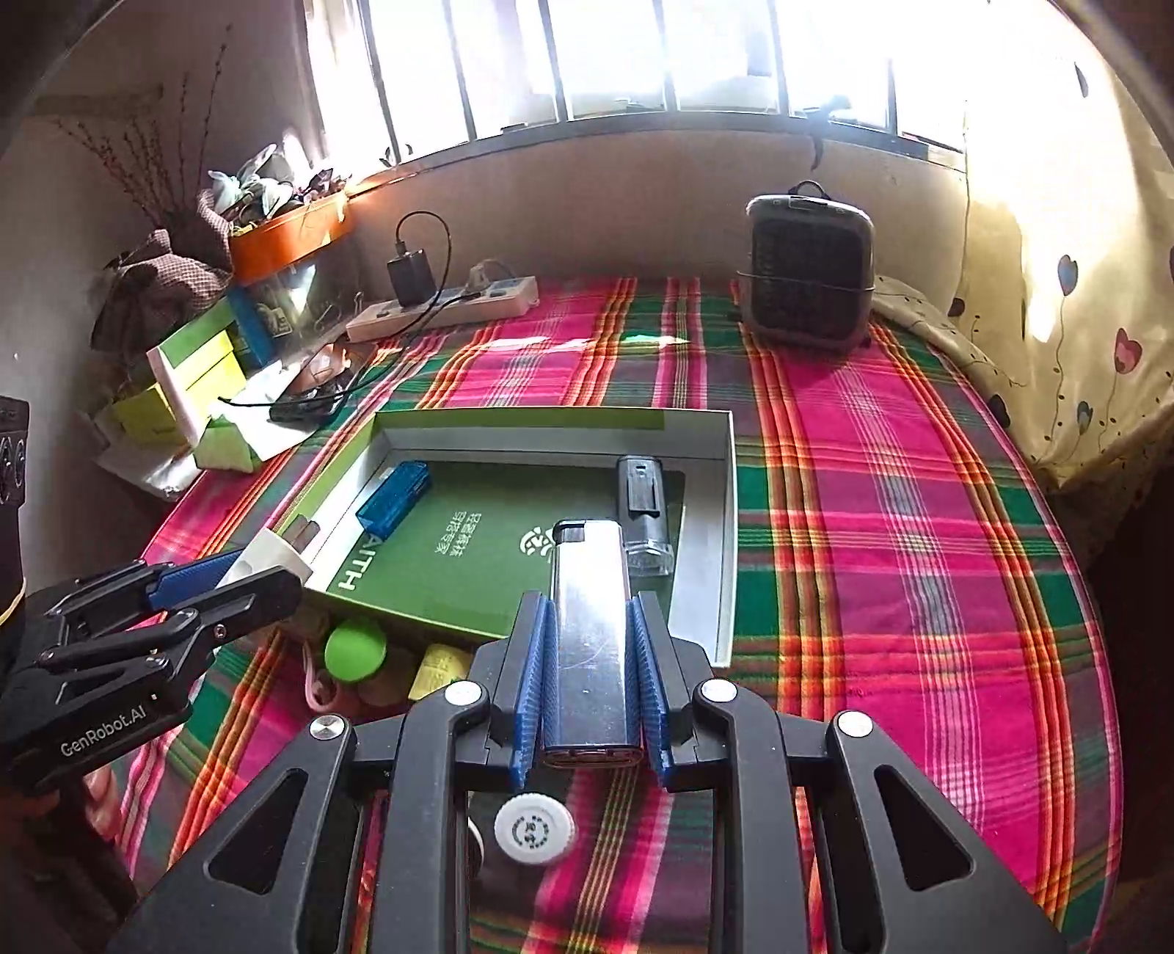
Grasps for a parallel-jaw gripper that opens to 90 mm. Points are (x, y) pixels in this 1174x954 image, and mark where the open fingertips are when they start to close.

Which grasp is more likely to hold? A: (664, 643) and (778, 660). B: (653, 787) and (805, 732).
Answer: A

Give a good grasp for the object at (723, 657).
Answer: [[687, 656], [751, 666]]

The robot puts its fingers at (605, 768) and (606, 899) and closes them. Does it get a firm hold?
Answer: No

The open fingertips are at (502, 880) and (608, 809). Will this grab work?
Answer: Yes

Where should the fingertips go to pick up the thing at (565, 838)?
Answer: [[528, 888], [555, 774]]

